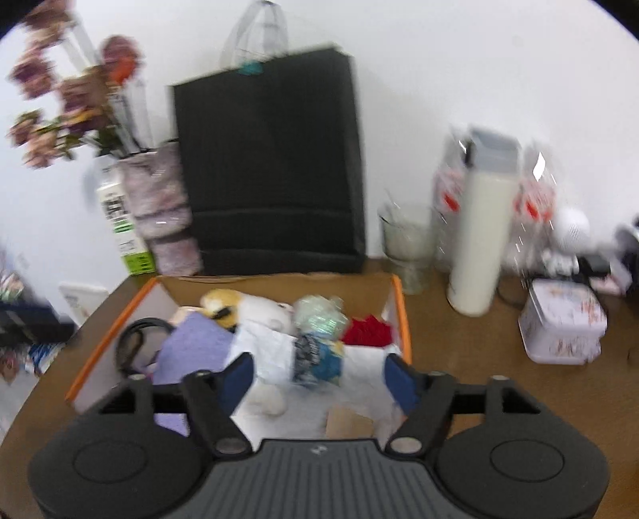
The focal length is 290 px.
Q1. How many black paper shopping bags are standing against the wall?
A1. There is one black shopping bag.

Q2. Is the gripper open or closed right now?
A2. The gripper is open, with its two fingers spread apart.

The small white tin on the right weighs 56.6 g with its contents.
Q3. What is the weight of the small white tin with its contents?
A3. 56.6 g

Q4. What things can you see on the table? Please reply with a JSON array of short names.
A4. ["flowers in a vase", "black shopping bag", "drinking glass", "white bottle with a grey cap", "clear plastic bottles", "small white tin", "open box of assorted items", "green and white carton"]

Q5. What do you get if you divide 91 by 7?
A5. Dividing 91 by 7 gives 13.

Q6. Which is closer: the black paper bag at (272, 160), the white tin at (563, 323)? Answer in a sentence.
A6. In the depth comparison of the black paper bag at (272, 160) and the white tin at (563, 323), the closer one is the white tin.

